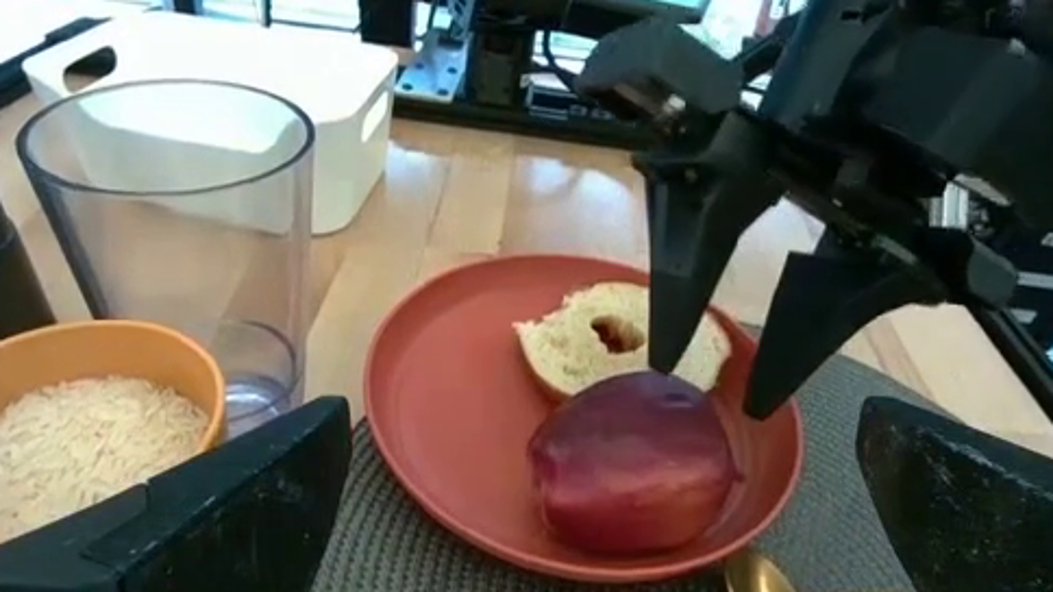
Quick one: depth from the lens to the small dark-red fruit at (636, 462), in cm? 25.6
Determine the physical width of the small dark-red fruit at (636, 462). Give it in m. 0.075
